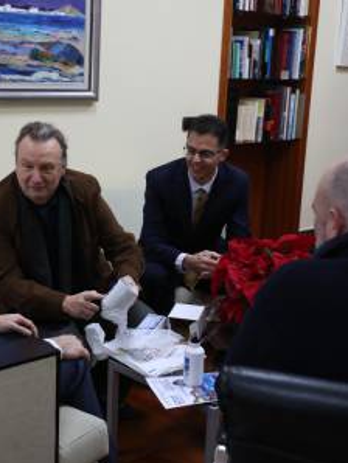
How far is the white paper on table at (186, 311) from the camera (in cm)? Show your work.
Endpoints: (170, 311), (202, 314)
True size ≈ 11.9 cm
Size in the image = √((202 - 170)² + (314 - 311)²) = 32 px
Focal length ≈ 720 px
Depth = focal length · true size / size in the image = 720 · 11.9 / 32 = 267.8 cm
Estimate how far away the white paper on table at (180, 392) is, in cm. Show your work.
Endpoints: (146, 383), (217, 376)
True size ≈ 21.9 cm
Size in the image = √((217 - 146)² + (383 - 376)²) = 71 px
Depth = focal length · true size / size in the image = 720 · 21.9 / 71 = 222.1 cm
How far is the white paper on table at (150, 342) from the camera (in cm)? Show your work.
Endpoints: (105, 347), (185, 345)
True size ≈ 27.1 cm
Size in the image = √((185 - 105)² + (347 - 345)²) = 80 px
Depth = focal length · true size / size in the image = 720 · 27.1 / 80 = 243.9 cm
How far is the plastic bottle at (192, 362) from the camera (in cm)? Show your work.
Endpoints: (195, 341), (192, 387)
True size ≈ 14.2 cm
Size in the image = √((195 - 192)² + (387 - 341)²) = 46 px
Depth = focal length · true size / size in the image = 720 · 14.2 / 46 = 222.3 cm
